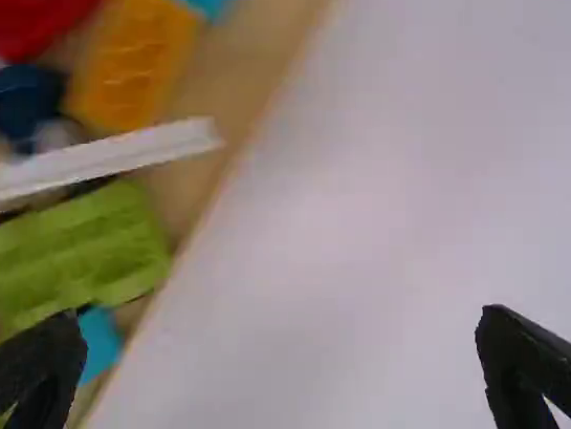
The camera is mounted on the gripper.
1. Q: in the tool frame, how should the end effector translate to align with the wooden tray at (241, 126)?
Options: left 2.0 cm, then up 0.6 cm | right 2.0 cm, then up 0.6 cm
left 2.0 cm, then up 0.6 cm
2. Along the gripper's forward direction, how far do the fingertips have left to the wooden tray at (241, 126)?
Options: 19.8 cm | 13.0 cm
13.0 cm
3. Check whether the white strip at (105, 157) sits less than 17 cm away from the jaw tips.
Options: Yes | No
Yes
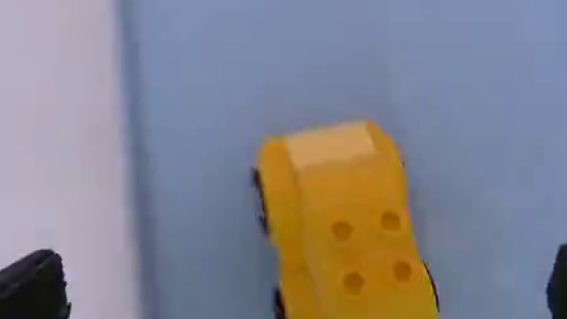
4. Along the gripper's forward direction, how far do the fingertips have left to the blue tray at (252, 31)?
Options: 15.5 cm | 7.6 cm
15.5 cm
